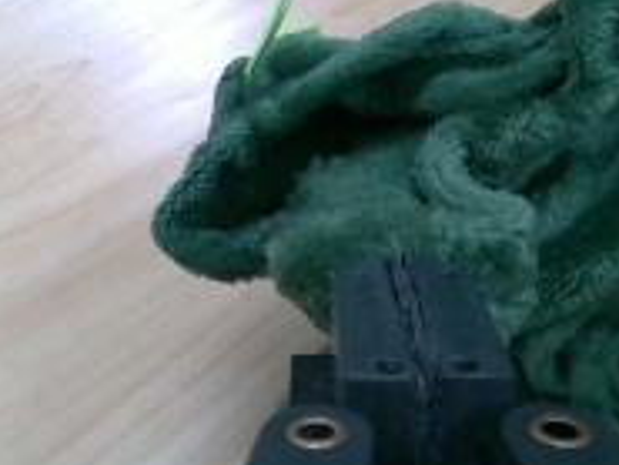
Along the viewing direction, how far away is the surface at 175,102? 0.32 meters
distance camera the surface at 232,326 0.25 meters
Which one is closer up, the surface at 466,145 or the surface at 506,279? the surface at 506,279
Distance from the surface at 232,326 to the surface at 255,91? 0.10 meters
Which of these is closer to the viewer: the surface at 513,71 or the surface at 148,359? the surface at 513,71
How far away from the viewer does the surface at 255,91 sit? 0.17 meters
